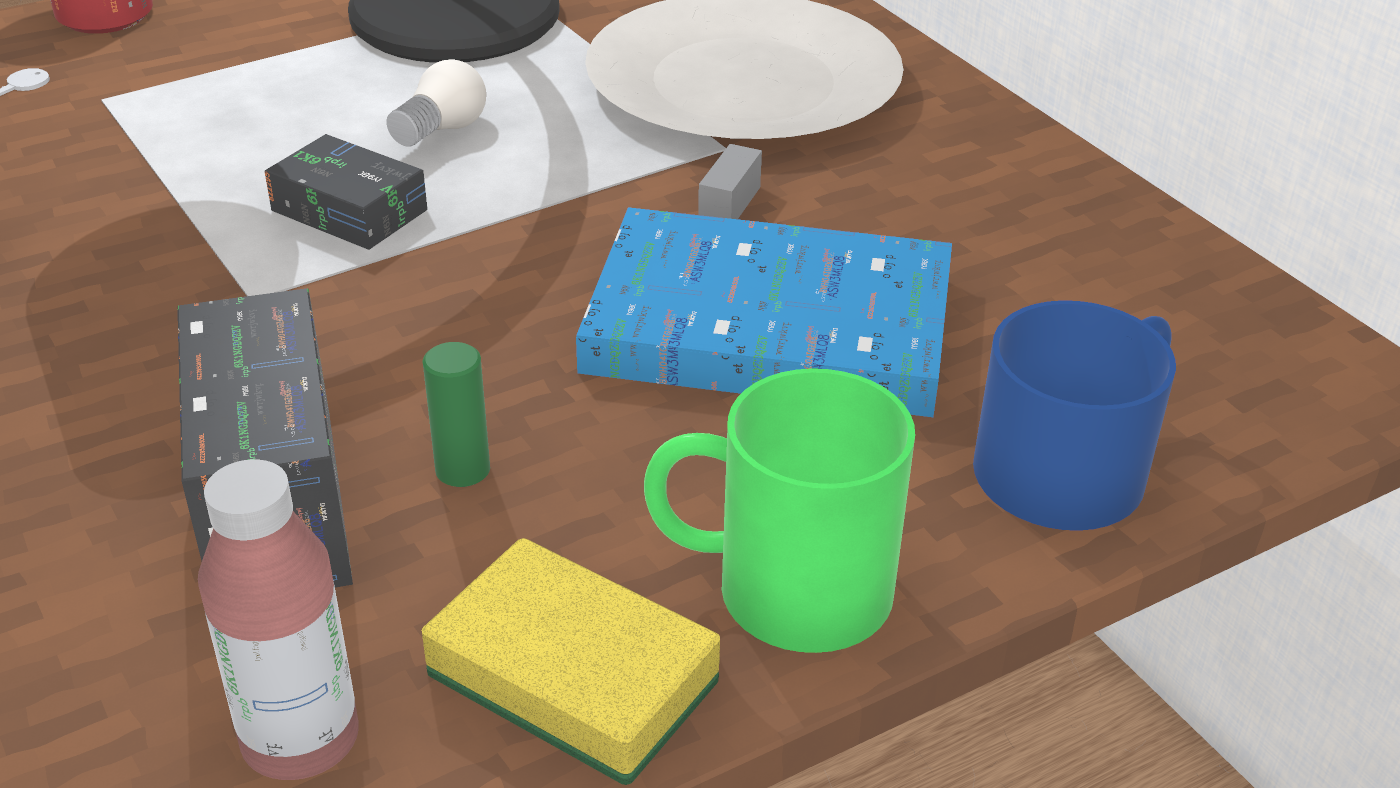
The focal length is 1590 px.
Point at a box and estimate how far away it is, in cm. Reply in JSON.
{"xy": [259, 408], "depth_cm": 71.3}
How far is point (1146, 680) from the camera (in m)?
1.498
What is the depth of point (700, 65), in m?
1.139
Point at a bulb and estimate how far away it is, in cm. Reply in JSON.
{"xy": [439, 102], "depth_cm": 103.2}
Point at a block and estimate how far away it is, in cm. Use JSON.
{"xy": [730, 183], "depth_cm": 97.1}
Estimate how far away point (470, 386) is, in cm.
75.5
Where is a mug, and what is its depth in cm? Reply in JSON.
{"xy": [1066, 441], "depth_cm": 74.1}
